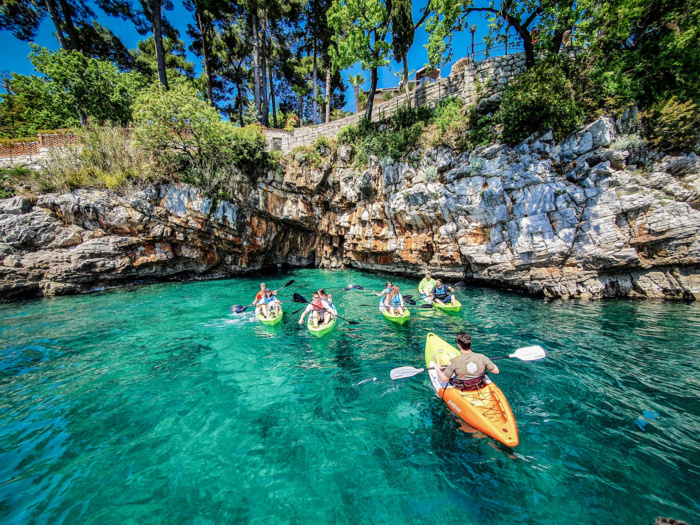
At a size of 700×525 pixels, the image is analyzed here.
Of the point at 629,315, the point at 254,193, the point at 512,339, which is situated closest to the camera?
the point at 512,339

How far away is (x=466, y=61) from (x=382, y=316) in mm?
20606

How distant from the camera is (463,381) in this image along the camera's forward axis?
4.47m

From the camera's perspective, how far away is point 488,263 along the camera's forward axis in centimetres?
1283

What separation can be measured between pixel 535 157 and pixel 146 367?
16.9 meters

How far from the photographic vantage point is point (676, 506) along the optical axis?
9.58ft

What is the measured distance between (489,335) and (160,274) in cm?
1975

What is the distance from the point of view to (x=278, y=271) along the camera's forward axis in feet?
73.2

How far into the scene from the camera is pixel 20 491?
3230 mm

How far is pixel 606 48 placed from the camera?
1169cm

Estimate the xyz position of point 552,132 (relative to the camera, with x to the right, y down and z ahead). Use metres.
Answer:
(9.54, -6.12, 11.55)

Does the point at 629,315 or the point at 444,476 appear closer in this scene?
the point at 444,476

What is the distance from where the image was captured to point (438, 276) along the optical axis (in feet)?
53.0

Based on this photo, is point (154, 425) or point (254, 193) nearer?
point (154, 425)

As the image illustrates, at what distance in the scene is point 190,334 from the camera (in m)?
8.33

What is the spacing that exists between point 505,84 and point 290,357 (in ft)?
56.6

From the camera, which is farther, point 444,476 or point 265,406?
point 265,406

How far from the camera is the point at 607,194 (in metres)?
10.2

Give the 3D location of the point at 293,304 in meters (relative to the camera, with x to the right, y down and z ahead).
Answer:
(-2.79, 2.07, 12.11)

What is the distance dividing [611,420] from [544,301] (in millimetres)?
8066

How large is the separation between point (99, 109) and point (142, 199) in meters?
7.45

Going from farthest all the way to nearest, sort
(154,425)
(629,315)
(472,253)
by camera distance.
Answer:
(472,253), (629,315), (154,425)

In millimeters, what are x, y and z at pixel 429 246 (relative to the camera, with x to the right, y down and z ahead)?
(5008, -1008, 15453)
